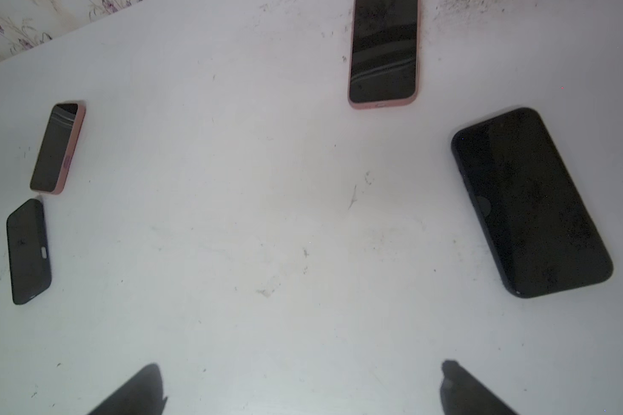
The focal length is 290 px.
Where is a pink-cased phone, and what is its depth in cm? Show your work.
Position in the image: (45, 183)
Endpoints: (45, 193), (71, 101)
Size in pixels = √((71 − 45)² + (193 − 101)²) = 96 px
Real size ≈ 15.2 cm
Depth = focal length × real size / size in pixels = 290 × 15.2 / 96 = 45.9 cm
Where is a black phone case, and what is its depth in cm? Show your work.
Position in the image: (31, 277)
Endpoints: (23, 204), (32, 298)
Size in pixels = √((32 − 23)² + (298 − 204)²) = 94 px
Real size ≈ 15.3 cm
Depth = focal length × real size / size in pixels = 290 × 15.3 / 94 = 47.2 cm
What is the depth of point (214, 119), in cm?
39.4
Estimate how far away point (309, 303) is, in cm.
30.1
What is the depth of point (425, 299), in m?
0.268
